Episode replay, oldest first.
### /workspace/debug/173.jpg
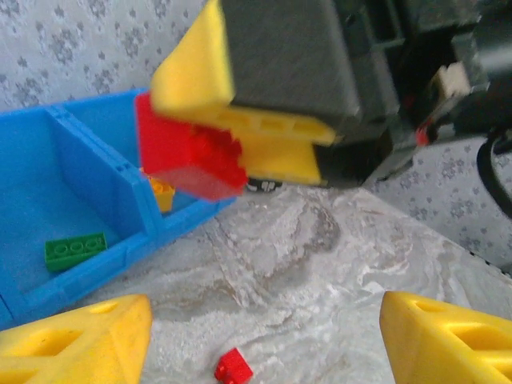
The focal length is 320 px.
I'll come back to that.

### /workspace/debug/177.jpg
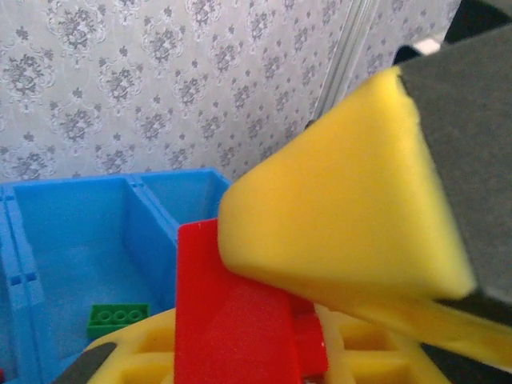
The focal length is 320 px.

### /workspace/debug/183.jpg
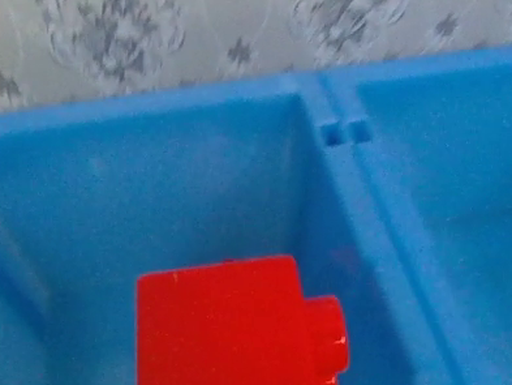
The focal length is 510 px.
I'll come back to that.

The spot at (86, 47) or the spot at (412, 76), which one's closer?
The spot at (412, 76).
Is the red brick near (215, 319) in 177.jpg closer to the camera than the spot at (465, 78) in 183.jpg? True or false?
True.
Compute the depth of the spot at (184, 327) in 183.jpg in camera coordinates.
5.8 cm.
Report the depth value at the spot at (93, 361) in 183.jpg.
24.0 cm.
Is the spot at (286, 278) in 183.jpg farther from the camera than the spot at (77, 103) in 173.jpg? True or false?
False.
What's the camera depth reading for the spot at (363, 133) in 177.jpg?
4.5 cm.
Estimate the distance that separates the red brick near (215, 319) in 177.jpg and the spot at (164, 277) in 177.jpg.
36.7 cm.
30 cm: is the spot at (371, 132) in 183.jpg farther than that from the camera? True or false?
False.
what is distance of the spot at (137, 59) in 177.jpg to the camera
46.1 cm.
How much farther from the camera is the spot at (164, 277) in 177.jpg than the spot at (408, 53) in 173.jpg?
29.6 cm.
